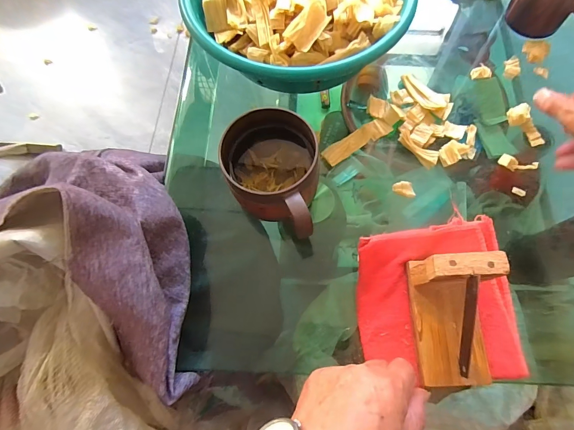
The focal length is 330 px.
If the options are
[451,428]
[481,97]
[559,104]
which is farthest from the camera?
[481,97]

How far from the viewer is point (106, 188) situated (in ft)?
0.994

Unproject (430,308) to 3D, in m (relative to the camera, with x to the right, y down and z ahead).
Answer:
(0.138, 0.089, 0.304)

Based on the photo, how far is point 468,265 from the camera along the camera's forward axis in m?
0.252

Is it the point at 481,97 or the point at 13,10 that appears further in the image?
the point at 13,10

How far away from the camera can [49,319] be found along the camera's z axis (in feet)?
1.030

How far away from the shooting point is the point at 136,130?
0.984 metres

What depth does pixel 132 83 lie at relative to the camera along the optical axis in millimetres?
1047

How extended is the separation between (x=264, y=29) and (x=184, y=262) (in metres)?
0.264

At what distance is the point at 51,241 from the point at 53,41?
1.275m

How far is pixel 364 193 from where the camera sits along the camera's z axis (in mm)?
673

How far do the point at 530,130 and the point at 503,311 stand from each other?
225 mm

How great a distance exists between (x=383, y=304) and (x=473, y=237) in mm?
119

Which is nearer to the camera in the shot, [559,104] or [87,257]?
[87,257]

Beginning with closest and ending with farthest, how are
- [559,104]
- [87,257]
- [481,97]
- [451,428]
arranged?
[87,257], [559,104], [451,428], [481,97]

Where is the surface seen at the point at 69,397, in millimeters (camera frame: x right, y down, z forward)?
(-173, 147, 277)

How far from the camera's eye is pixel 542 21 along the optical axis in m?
0.420

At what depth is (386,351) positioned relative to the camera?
0.307 metres

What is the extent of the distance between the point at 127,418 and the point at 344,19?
0.430 m

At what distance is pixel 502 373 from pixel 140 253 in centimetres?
33.9

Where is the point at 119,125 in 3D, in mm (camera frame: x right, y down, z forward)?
(-476, -258, 983)

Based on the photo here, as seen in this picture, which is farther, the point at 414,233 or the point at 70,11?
the point at 70,11

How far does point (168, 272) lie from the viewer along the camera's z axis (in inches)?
12.88
